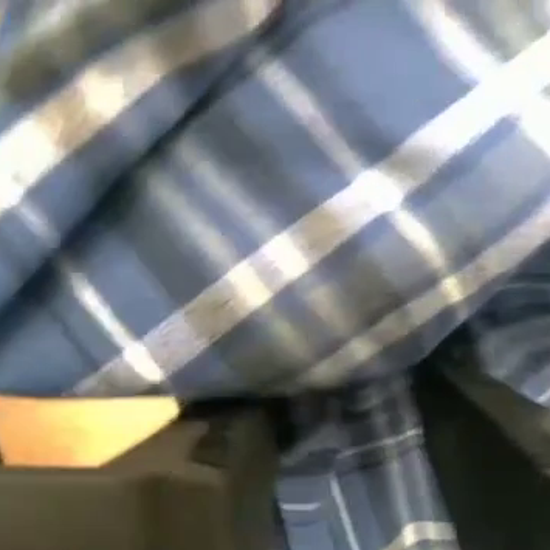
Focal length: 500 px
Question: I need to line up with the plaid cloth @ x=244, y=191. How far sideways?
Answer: It comes to 2.0 cm to the left.

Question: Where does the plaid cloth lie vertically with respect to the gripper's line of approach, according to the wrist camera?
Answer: Estimate: 4.3 cm up.

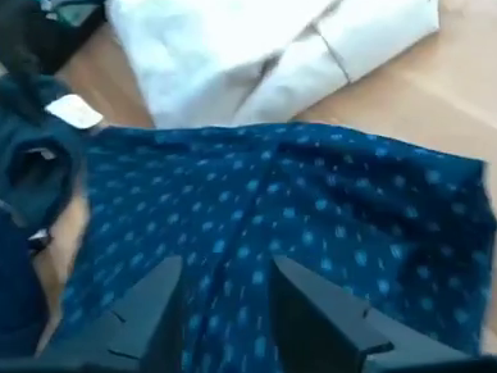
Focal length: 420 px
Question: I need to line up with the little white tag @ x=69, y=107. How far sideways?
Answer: It comes to 13.8 cm to the left.

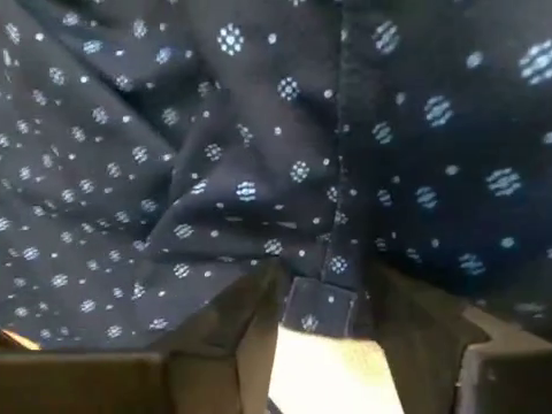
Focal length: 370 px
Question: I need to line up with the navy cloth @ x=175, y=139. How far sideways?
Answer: It comes to 4.8 cm to the left.

